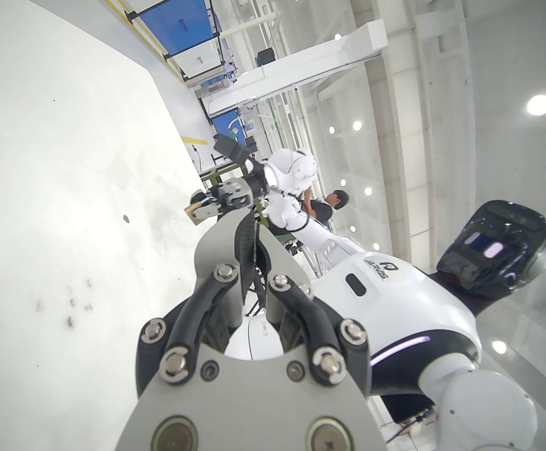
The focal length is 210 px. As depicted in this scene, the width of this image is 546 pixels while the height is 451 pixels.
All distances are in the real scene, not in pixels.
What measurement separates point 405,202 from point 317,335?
463.2 centimetres

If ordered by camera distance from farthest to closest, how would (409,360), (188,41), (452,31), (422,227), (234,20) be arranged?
1. (234,20)
2. (422,227)
3. (188,41)
4. (452,31)
5. (409,360)

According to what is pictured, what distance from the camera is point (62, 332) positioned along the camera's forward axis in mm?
175

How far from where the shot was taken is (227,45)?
457.5 centimetres

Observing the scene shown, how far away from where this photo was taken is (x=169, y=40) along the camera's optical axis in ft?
10.427

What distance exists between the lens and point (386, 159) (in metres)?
3.961

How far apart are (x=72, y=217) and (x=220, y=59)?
553.4 cm

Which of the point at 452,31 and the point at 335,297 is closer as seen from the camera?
the point at 335,297

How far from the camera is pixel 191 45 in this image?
140.38 inches

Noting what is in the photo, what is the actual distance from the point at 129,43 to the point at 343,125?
433.0 cm

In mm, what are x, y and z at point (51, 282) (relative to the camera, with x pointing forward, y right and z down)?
(183, -199, 53)

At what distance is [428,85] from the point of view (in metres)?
2.815

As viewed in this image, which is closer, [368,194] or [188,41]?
[188,41]

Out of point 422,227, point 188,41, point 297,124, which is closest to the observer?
point 188,41

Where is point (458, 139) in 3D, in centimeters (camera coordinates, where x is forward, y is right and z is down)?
(271.7, 287.7, -126.4)

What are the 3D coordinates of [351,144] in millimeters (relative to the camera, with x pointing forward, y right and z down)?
(4696, 2186, -1962)

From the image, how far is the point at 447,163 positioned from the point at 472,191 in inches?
22.15

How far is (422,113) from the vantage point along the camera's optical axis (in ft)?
10.275

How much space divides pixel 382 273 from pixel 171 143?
0.696 metres

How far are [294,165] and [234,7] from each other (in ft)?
19.504

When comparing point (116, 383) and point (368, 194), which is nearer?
point (116, 383)

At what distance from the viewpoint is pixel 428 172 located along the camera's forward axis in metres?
3.458

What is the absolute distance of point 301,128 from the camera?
5.589m
